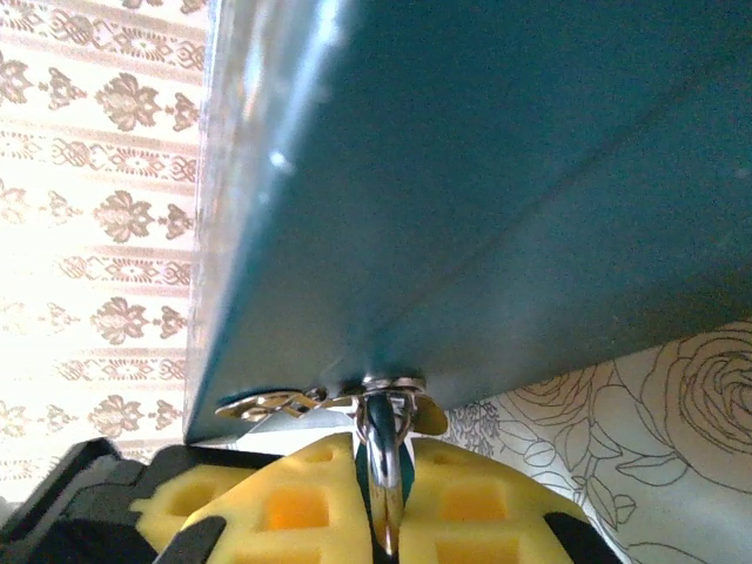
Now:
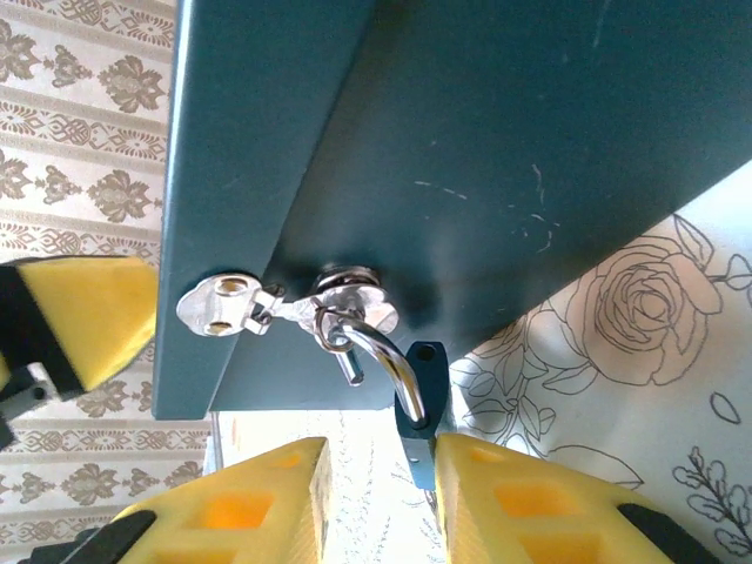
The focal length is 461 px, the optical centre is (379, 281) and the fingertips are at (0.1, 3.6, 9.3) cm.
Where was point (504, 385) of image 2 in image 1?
[568, 460]
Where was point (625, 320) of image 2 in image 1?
[721, 413]
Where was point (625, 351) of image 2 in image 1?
[723, 449]
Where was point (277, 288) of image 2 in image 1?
[318, 394]
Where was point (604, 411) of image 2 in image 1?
[700, 513]
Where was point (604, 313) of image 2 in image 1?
[692, 400]
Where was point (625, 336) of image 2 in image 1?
[722, 432]
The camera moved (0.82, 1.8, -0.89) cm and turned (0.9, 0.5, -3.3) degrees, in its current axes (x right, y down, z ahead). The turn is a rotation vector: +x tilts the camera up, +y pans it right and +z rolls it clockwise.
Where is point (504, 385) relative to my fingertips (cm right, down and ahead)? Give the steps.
In image 1: (568, 460)
Lens distortion: small
Without the rotation = (568, 460) rotated by (-0.9, -0.5, 3.3) degrees = (554, 478)
Shift in y = 478 - 385 = 93 px
Pixels from centre = 478 - 281 = 197 px
Depth = (focal length * move down - pixels from centre * move ahead) / shift = (461 * 1.8 - 197 * (-0.89)) / 93 = (829.8 - (-175.33)) / 93 = 1005.13 / 93 = 10.8 cm
Right of the camera = (x - centre x) * depth / focal length = (504 - 379) * 10.8 / 461 = 2.9 cm
Down from the camera = (y - centre y) * depth / focal length = (385 - 281) * 10.8 / 461 = 2.4 cm
Offset = (right, down, depth) - fingertips = (2.9, 2.4, 10.8) - (0.1, 3.6, 9.3) = (2.8, -1.2, 1.5) cm
Between the fingers? no
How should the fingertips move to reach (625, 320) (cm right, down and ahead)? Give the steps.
In image 1: (721, 413)
Lens distortion: small
Without the rotation = (721, 413) rotated by (-0.9, -0.5, 3.3) degrees = (708, 439)
Shift in y = 439 - 320 = 119 px
Pixels from centre = 439 - 281 = 158 px
Depth = (focal length * move down - pixels from centre * move ahead) / shift = (461 * 1.8 - 158 * (-0.89)) / 119 = (829.8 - (-140.62)) / 119 = 970.42 / 119 = 8.2 cm
Right of the camera = (x - centre x) * depth / focal length = (625 - 379) * 8.2 / 461 = 4.4 cm
Down from the camera = (y - centre y) * depth / focal length = (320 - 281) * 8.2 / 461 = 0.7 cm
Offset = (right, down, depth) - fingertips = (4.4, 0.7, 8.2) - (0.1, 3.6, 9.3) = (4.3, -2.9, -1.1) cm
Between the fingers? no
